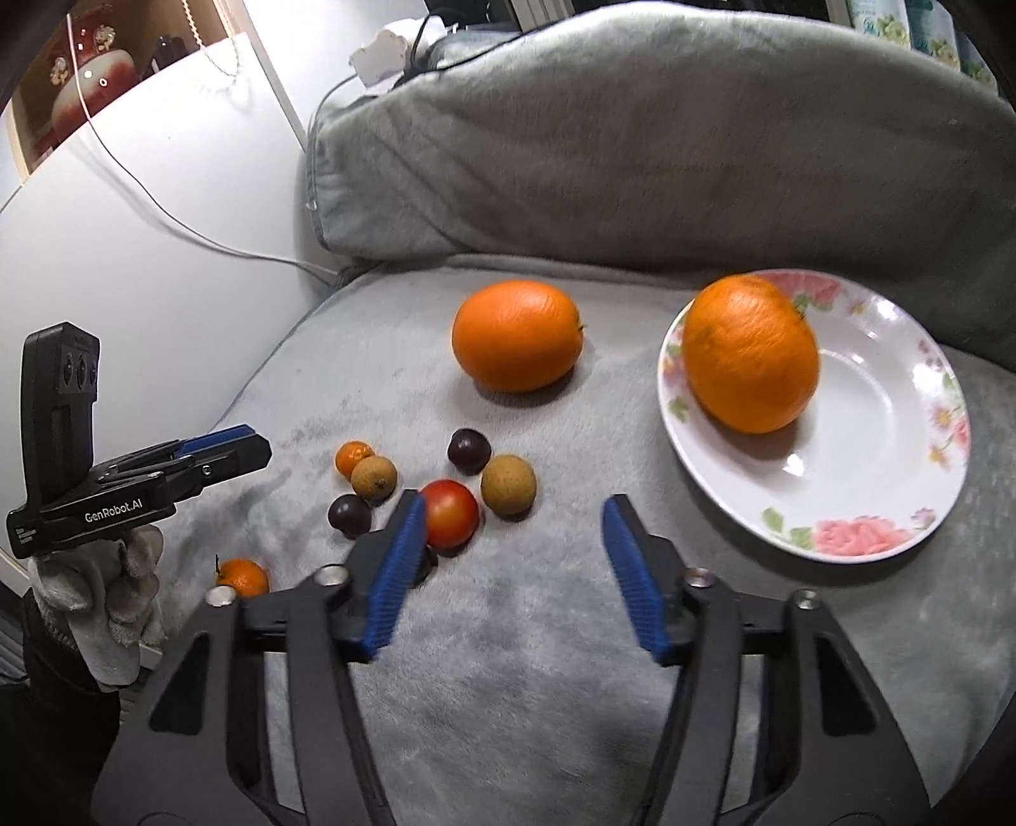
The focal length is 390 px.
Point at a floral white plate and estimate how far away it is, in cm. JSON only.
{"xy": [841, 494], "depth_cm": 12.2}
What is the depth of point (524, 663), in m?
0.131
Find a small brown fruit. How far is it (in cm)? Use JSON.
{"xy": [375, 477], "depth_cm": 20.4}
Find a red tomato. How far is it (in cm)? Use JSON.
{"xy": [453, 511], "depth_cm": 16.9}
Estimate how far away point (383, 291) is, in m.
0.390
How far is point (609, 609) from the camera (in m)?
0.138
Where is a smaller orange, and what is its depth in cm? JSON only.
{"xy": [350, 454], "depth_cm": 22.4}
